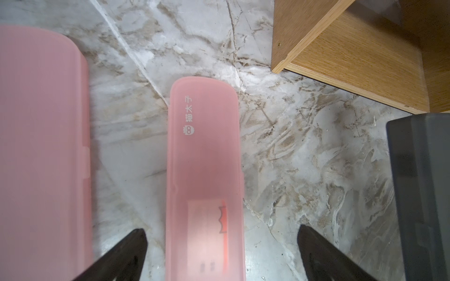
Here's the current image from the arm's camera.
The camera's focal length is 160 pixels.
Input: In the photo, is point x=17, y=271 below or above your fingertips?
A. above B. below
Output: B.
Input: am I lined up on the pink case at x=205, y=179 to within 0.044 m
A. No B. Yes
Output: B.
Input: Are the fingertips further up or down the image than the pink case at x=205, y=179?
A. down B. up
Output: A.
